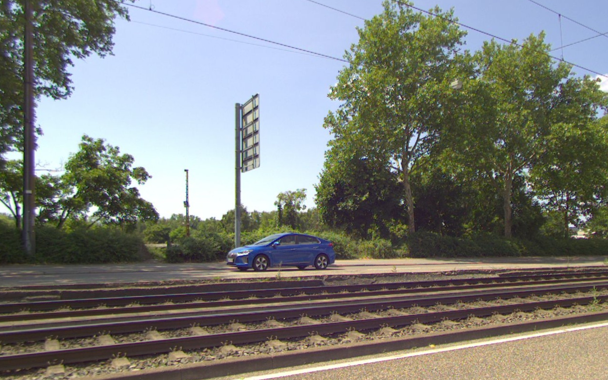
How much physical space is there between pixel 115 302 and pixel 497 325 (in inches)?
255

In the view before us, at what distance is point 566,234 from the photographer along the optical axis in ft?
134

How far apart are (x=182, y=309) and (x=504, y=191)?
3478cm

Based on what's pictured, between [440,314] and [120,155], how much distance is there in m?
26.3

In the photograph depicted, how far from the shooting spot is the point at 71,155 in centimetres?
2825

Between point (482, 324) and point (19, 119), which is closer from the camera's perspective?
point (482, 324)

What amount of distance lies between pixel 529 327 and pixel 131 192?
27943 mm

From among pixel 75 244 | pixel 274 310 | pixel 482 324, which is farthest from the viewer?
pixel 75 244

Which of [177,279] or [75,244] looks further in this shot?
[75,244]

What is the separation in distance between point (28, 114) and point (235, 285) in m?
14.0

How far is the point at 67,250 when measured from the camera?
792 inches

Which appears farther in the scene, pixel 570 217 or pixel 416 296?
pixel 570 217

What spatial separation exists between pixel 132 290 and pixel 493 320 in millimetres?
7709

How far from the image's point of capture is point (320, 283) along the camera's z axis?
484 inches

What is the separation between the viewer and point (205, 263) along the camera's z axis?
19141 millimetres

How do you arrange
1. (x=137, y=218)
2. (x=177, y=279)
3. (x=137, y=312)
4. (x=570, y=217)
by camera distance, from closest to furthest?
(x=137, y=312), (x=177, y=279), (x=137, y=218), (x=570, y=217)

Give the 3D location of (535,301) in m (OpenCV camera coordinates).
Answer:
(4.86, 2.26, 9.56)

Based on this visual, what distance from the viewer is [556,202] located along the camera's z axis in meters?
43.9

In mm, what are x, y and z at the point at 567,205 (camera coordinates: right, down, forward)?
(24443, 1397, 42796)

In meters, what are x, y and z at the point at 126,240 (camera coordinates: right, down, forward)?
(-8.30, 2.28, 22.14)

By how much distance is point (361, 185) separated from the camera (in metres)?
31.7

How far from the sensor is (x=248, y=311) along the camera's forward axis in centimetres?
811

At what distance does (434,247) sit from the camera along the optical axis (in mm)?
31457
